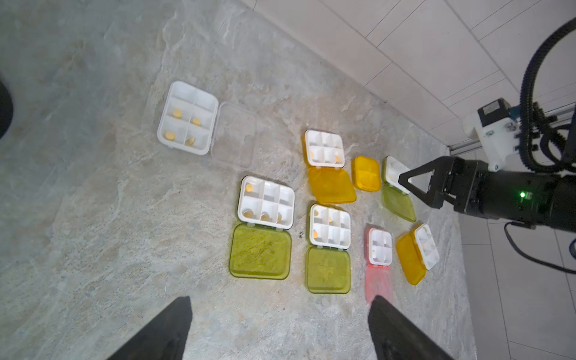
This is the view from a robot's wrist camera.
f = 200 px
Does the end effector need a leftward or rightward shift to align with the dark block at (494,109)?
Right
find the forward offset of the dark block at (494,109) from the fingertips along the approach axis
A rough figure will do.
0.23 m
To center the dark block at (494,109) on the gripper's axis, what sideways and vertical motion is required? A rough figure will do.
0.29 m right, 0.06 m up
